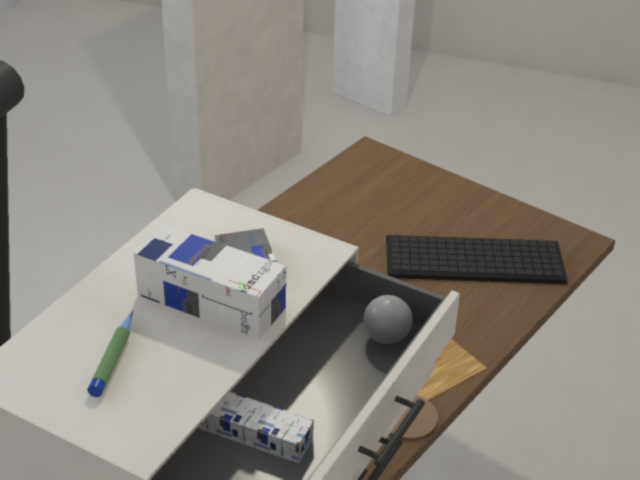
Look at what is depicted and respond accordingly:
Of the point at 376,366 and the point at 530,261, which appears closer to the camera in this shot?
the point at 376,366

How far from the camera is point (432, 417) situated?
1825 millimetres

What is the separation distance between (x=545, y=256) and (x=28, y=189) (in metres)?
2.305

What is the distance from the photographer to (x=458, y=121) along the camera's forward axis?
4.353 m

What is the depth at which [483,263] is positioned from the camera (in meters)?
2.153

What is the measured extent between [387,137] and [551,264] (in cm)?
213.9

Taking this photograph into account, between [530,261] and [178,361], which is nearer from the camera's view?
[178,361]

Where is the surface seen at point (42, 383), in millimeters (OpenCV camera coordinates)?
(-332, 172, 1279)

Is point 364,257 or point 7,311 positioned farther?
point 364,257

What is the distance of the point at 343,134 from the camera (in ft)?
13.948

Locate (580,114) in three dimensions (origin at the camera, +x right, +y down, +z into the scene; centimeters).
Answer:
(107.9, -52.0, 442.2)

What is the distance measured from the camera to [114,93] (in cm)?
447.0

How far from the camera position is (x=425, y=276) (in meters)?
2.128

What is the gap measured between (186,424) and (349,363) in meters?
0.285

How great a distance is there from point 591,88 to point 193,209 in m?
3.375

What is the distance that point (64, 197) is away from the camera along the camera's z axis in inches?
151.89

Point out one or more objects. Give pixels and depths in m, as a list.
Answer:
- keyboard [475,259]: 2.168 m
- ball [387,319]: 1.425 m

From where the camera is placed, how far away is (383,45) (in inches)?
165.99
